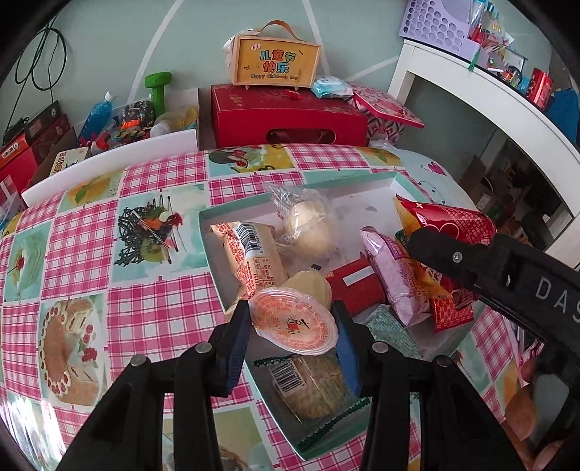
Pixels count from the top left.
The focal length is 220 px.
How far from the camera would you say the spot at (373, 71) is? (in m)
0.532 meters
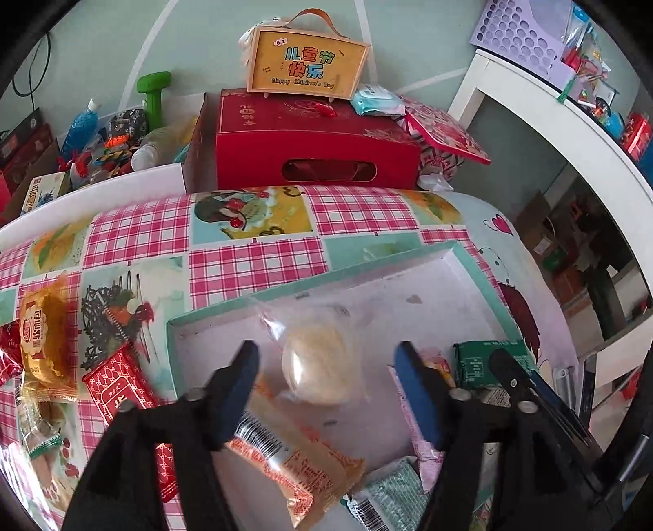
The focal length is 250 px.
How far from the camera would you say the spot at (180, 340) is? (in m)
0.161 meters
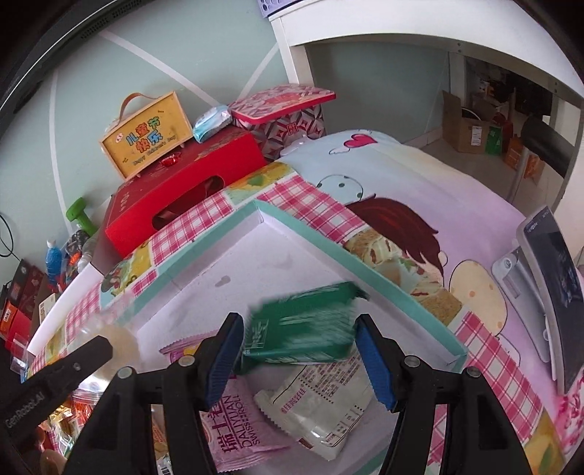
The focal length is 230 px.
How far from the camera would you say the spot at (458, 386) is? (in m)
0.057 meters
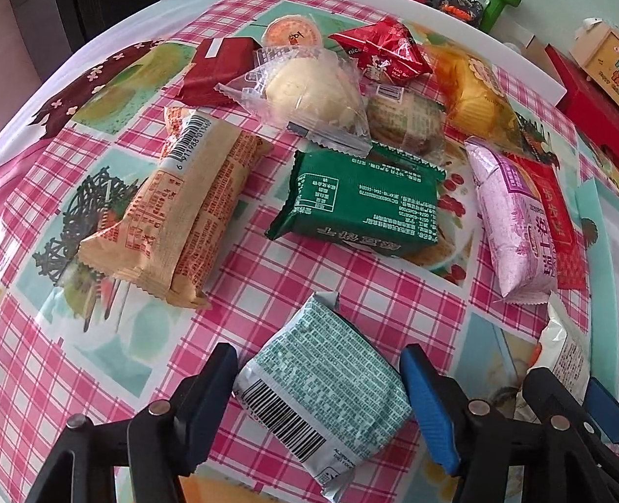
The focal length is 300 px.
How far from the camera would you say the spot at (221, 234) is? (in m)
0.130 meters
